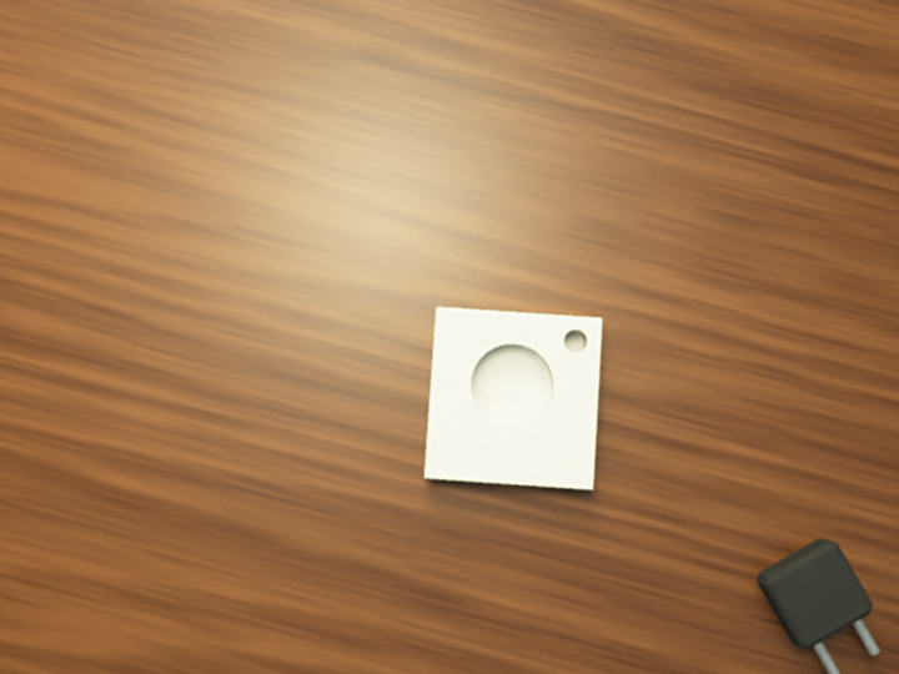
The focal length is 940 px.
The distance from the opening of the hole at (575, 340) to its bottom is 1.2 cm.
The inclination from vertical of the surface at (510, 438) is 90 degrees.
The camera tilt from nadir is 5 degrees.
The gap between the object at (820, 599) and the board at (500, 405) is 7.9 cm.
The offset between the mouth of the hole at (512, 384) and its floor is 0.9 cm.
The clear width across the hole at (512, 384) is 3.5 cm.
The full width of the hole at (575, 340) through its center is 1.0 cm.
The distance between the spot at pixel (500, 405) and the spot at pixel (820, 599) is 15.2 cm.
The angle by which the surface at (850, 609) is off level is 0 degrees.
